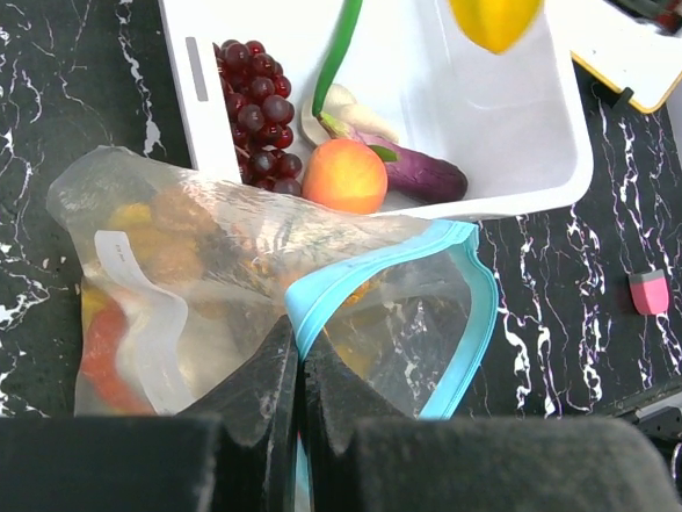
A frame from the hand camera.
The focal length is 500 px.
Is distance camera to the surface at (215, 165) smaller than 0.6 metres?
Yes.
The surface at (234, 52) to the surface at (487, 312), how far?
Around 0.294 metres.
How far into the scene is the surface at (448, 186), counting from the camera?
Around 0.474 metres.
